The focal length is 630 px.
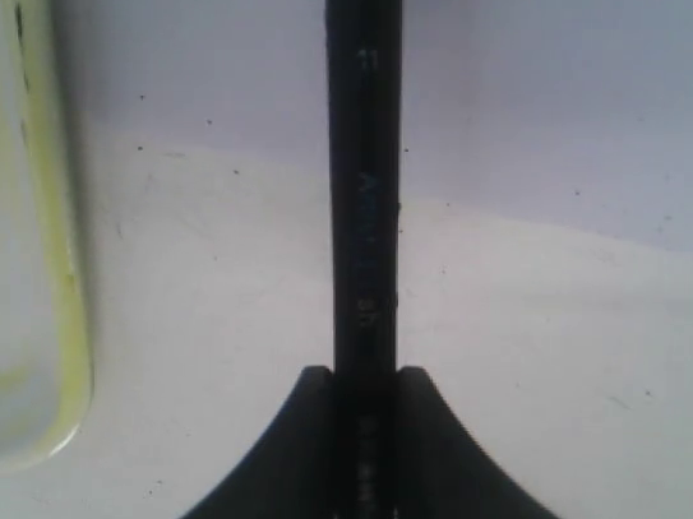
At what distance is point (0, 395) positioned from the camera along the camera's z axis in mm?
168

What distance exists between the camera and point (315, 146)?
5.54 inches

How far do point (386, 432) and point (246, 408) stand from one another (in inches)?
2.97

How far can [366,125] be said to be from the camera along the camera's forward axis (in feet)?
0.33

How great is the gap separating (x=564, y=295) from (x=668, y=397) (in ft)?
0.14

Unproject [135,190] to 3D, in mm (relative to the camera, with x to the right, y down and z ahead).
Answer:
(-49, -16, 147)

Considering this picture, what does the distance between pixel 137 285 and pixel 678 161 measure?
0.13 m

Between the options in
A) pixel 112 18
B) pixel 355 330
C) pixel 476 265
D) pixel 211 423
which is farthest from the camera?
pixel 211 423

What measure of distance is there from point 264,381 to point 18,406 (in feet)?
0.21

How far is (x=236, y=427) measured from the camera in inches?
6.84

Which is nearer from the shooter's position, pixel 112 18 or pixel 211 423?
pixel 112 18

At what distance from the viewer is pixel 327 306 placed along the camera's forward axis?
0.16 metres

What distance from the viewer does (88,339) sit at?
0.529ft

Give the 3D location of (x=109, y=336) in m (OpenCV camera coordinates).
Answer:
(-0.061, 0.020, 0.163)

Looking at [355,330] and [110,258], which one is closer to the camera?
[355,330]

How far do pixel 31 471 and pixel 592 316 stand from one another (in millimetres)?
159

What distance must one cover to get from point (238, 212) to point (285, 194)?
0.01m

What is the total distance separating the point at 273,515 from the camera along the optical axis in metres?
0.07

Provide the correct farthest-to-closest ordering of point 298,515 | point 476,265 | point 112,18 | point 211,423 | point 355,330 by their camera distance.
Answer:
point 211,423, point 476,265, point 112,18, point 355,330, point 298,515

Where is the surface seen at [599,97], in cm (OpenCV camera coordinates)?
(5.4, -3.5, 13.5)

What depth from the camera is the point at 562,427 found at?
0.17 metres

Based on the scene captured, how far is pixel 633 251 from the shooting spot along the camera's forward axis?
0.489 ft
